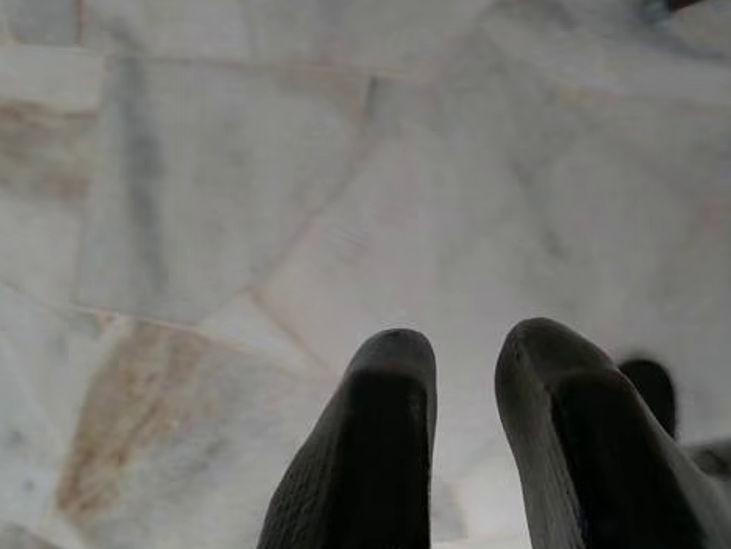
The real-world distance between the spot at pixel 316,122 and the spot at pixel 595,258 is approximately 34 centimetres.
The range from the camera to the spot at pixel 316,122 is 74 centimetres.
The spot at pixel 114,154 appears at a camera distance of 82 centimetres.
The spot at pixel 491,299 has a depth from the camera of 67 centimetres.
